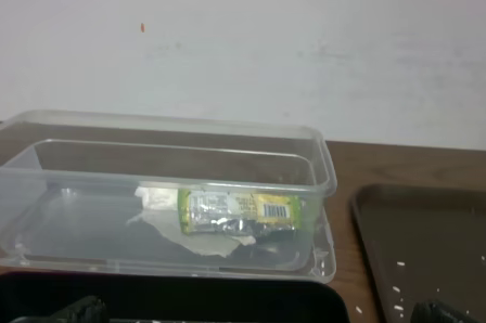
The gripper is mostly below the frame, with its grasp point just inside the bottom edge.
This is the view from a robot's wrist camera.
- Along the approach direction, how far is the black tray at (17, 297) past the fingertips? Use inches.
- 5.2 inches
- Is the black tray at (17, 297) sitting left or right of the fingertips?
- left
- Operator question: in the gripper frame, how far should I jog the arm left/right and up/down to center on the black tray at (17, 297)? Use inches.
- 7.2 inches left and 4.5 inches down
